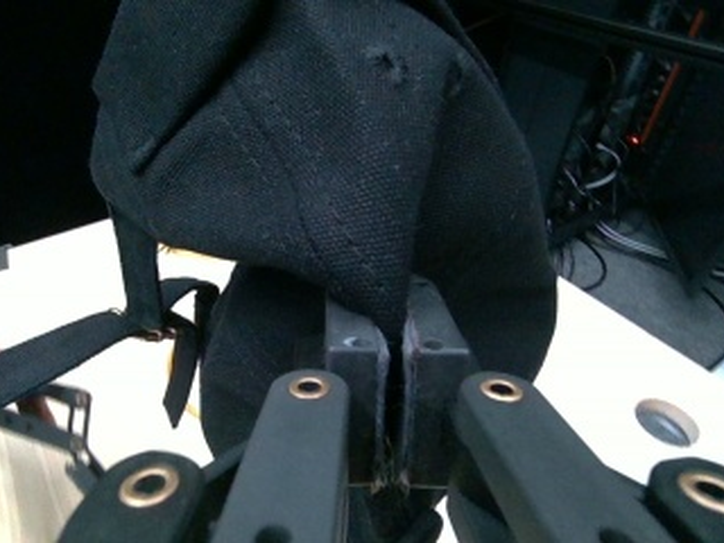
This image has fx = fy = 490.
1. How far is the point at (134, 410) from where the picture was taken?
0.395 m
2. i need the depth for the point at (256, 139)
0.089 m
3. Is the point at (369, 71) in excess of 0.2 m from the lens? Reply YES or NO.
NO
4. Would you say the point at (523, 50) sits under 1 m away from the camera? Reply YES or NO.
NO
5. What's the distance from my viewpoint to the point at (107, 437)?
0.375 m
6. How far apart are the point at (523, 50) and the point at (134, 410) in real space, point to point?
1.362 m
7. Can you estimate how far the point at (107, 437) is from the point at (369, 71)?
0.392 m
8. Which one is closer up, the point at (598, 421) or the point at (306, 302)?
The point at (306, 302)
